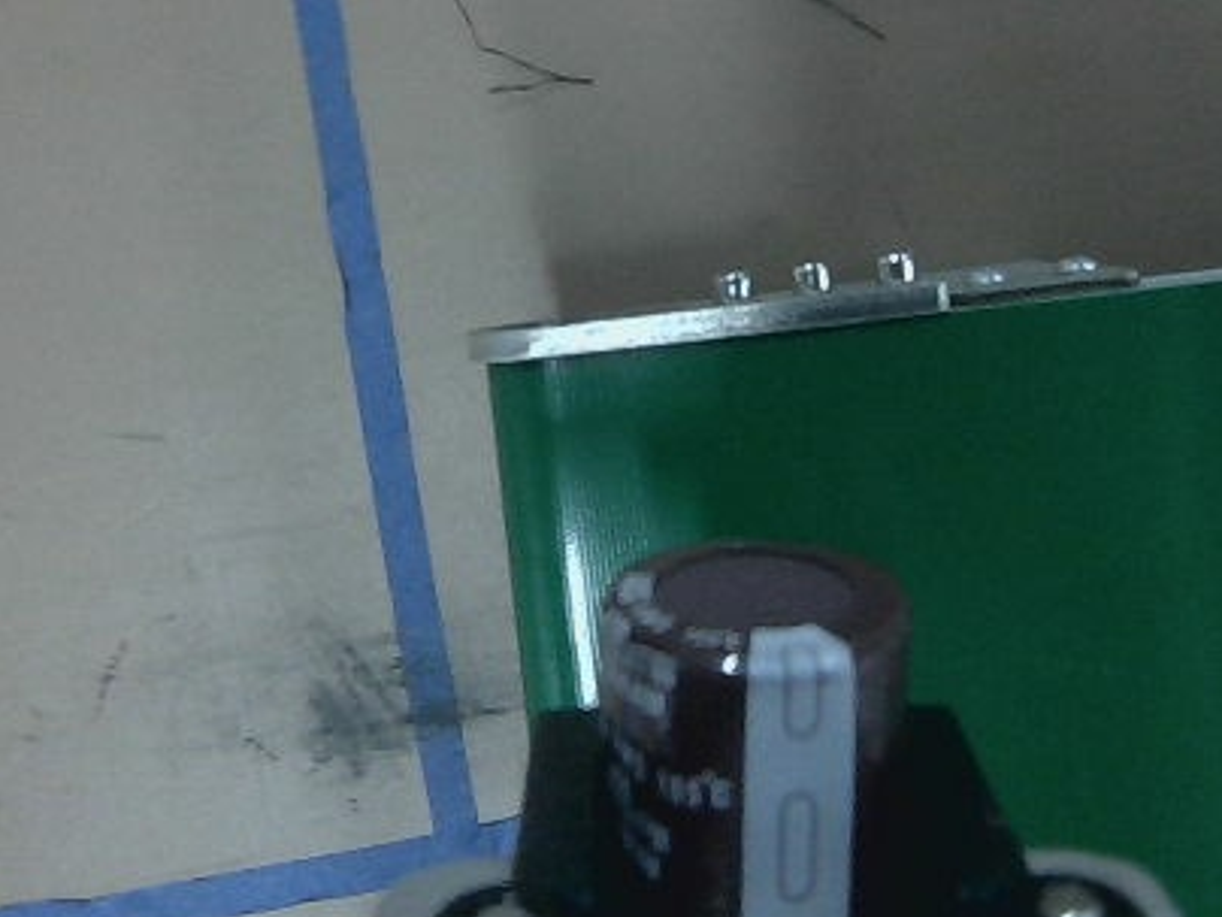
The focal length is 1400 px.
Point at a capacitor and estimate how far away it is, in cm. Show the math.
Pixel: (754, 658)
Endpoints: (606, 777), (878, 777)
Span in the image = 878 − 606 = 272 px
Real span ≈ 2.7 cm
Distance = focal length × real span / span in the image = 1400 × 2.7 / 272 = 13.9 cm
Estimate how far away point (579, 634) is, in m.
0.240
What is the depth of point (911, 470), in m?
0.241
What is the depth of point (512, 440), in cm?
24.2
